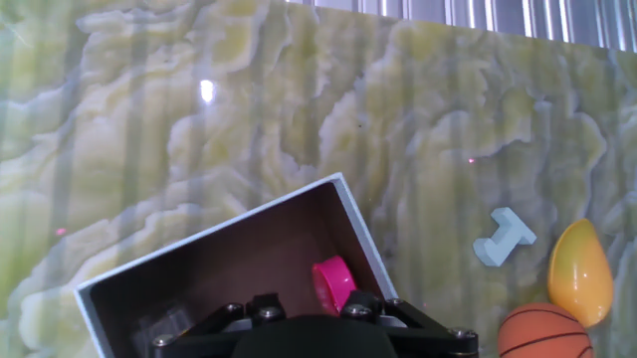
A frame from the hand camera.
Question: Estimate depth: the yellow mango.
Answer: 0.329m

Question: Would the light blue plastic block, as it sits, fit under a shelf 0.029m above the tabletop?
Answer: yes

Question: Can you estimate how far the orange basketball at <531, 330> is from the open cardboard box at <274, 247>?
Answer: 0.177m

